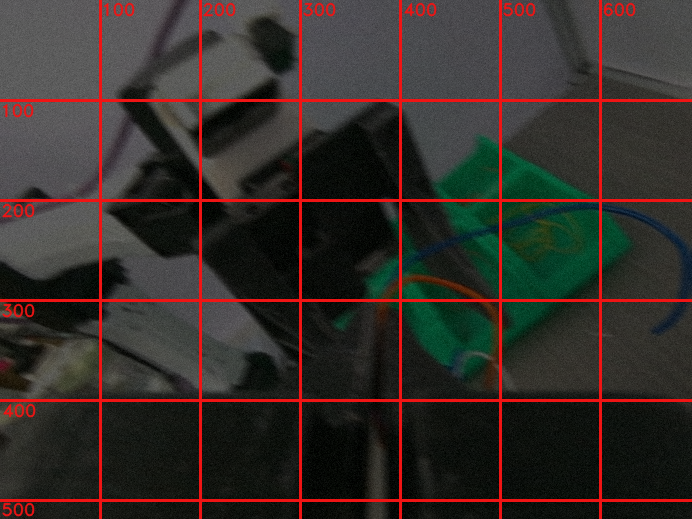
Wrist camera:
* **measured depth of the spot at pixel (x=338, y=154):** 22.9 centimeters
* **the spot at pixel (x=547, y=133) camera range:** 77.7 centimeters
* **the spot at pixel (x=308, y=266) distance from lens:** 25.0 centimeters
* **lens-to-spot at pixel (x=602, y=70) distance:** 80.3 centimeters
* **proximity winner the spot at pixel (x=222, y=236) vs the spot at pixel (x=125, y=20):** The spot at pixel (x=222, y=236)
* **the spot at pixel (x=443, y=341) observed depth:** 55.8 centimeters
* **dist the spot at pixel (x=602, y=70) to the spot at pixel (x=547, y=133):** 17.3 centimeters
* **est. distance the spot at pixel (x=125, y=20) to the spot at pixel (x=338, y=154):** 62.4 centimeters
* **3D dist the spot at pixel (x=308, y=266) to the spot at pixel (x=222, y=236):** 5.7 centimeters
